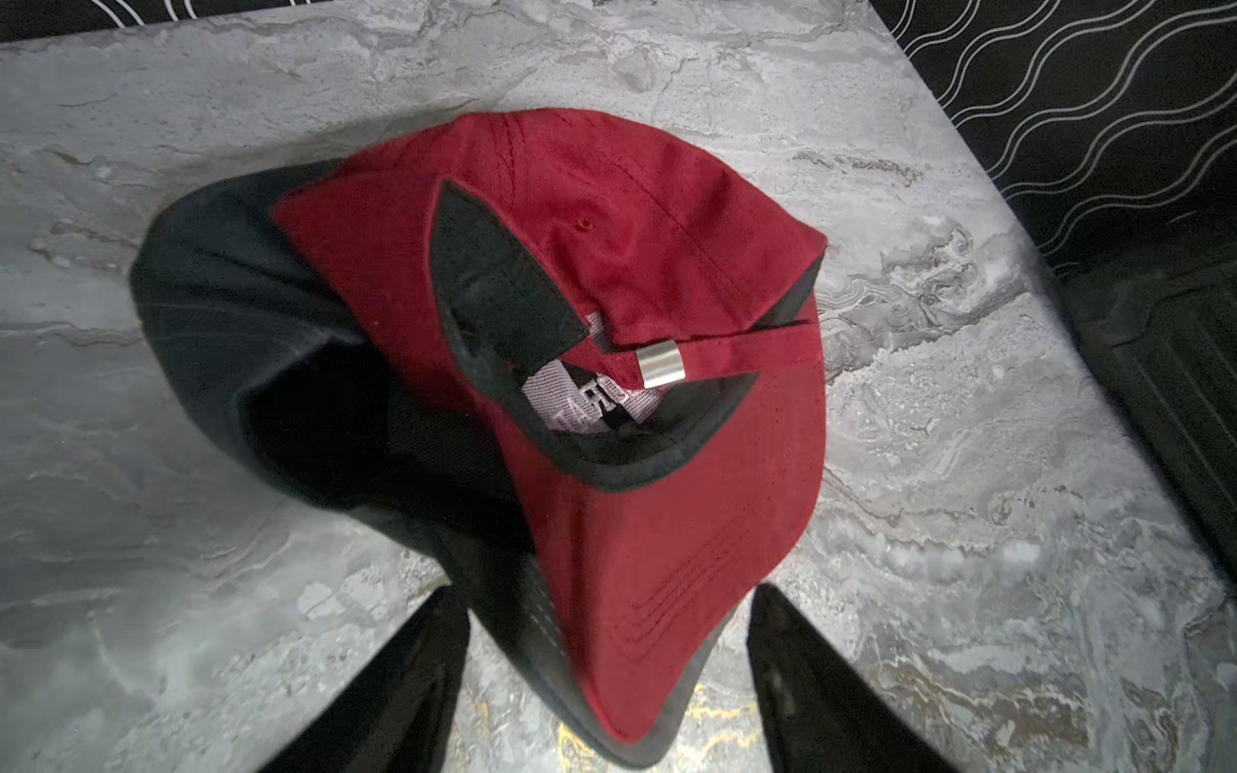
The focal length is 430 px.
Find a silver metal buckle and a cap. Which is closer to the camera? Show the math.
Silver metal buckle: pixel (659, 358), depth: about 20.2 cm
Cap: pixel (689, 503), depth: about 17.8 cm
Comparison: 17.8 < 20.2
Closer to the camera: cap
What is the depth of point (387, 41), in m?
0.24
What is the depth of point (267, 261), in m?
0.12
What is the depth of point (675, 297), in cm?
21.0
